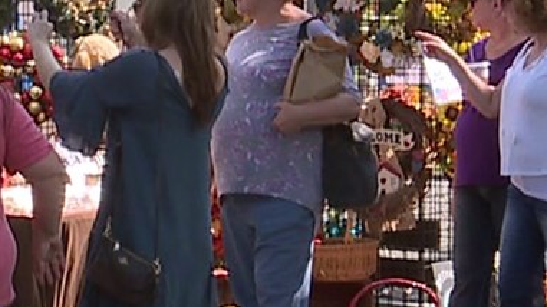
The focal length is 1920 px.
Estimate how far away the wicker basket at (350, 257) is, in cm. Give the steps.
Edge pixels: (314, 260), (377, 260)
Real size ≈ 30.0 cm
Apparent size = 377 − 314 = 63 px
Distance from the camera = focal length × real size ÷ apparent size = 1920 × 30.0 ÷ 63 = 914.3 cm
